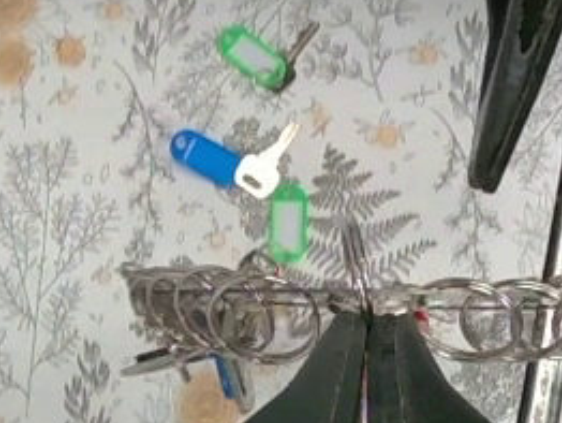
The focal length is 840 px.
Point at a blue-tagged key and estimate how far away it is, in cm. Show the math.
Pixel: (202, 155)
Edges: (172, 139), (234, 172)
Span in pixels = sqrt((234 - 172)**2 + (172 - 139)**2) = 70 px
True span ~ 4.3 cm
Depth = focal length * true span / span in pixels = 840 * 4.3 / 70 = 51.6 cm
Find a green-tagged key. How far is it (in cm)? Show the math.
Pixel: (288, 211)
Edges: (288, 183), (288, 263)
Span in pixels = 263 - 183 = 80 px
True span ~ 4.8 cm
Depth = focal length * true span / span in pixels = 840 * 4.8 / 80 = 50.4 cm
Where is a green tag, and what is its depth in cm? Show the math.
Pixel: (241, 48)
Edges: (222, 32), (282, 80)
Span in pixels = sqrt((282 - 222)**2 + (80 - 32)**2) = 77 px
True span ~ 5.0 cm
Depth = focal length * true span / span in pixels = 840 * 5.0 / 77 = 54.5 cm
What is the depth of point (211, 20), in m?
0.528
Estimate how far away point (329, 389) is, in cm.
10.1
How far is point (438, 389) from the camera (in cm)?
10.2
